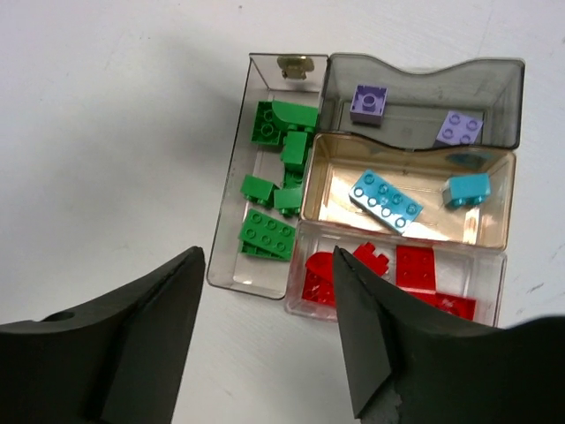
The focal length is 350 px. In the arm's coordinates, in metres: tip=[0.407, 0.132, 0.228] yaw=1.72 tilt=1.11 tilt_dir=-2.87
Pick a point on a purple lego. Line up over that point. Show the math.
Purple lego: pixel (367, 105)
Going straight down, the gripper lands at: (321, 273)
Offset right in the picture ≈ 0.047 m
Offset up in the picture ≈ 0.162 m
Picture right, in the arm's axes = (cos(yaw), sin(yaw)) = (cos(1.72), sin(1.72)) = (-0.149, 0.989)
Picture up, in the arm's axes = (-sin(yaw), cos(yaw)) = (-0.989, -0.149)
Move = offset right × picture right + offset up × picture up = 0.047 × (-0.149, 0.989) + 0.162 × (-0.989, -0.149) = (-0.167, 0.022) m
New position = tip + move = (0.407, 0.132) + (-0.167, 0.022) = (0.240, 0.154) m
Length of the move = √((-0.167)² + 0.022²) = 0.168 m
Lined up before moving (within 0.02 m)? 0.168 ≥ 0.02, so no
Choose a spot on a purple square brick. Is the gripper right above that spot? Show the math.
Purple square brick: pixel (460, 128)
Going straight down, the gripper lands at: (321, 273)
Offset right in the picture ≈ 0.129 m
Offset up in the picture ≈ 0.131 m
Picture right, in the arm's axes = (cos(yaw), sin(yaw)) = (cos(1.72), sin(1.72)) = (-0.149, 0.989)
Picture up, in the arm's axes = (-sin(yaw), cos(yaw)) = (-0.989, -0.149)
Move = offset right × picture right + offset up × picture up = 0.129 × (-0.149, 0.989) + 0.131 × (-0.989, -0.149) = (-0.149, 0.108) m
New position = tip + move = (0.407, 0.132) + (-0.149, 0.108) = (0.258, 0.240) m
Length of the move = √((-0.149)² + 0.108²) = 0.184 m
Lined up (within 0.02 m)? 0.184 ≥ 0.02, so no
